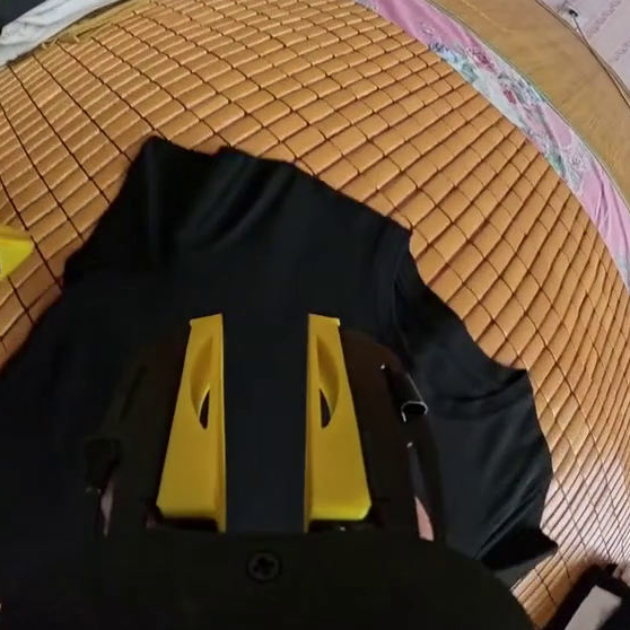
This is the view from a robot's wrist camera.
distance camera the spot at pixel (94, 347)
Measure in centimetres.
19.7 centimetres
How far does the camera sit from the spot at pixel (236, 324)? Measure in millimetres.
224 millimetres
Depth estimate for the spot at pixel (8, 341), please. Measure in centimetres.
18.1 centimetres
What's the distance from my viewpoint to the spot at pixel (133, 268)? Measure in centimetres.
21.4 centimetres
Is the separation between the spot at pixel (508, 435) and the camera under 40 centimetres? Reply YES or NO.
YES
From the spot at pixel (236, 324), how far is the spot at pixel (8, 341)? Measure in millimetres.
199 millimetres
